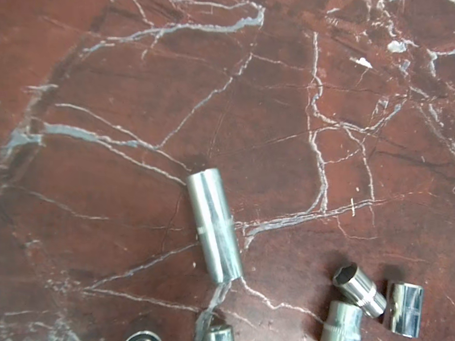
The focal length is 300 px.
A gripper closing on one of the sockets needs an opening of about 1.6 cm.
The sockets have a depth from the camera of 15.8 cm.
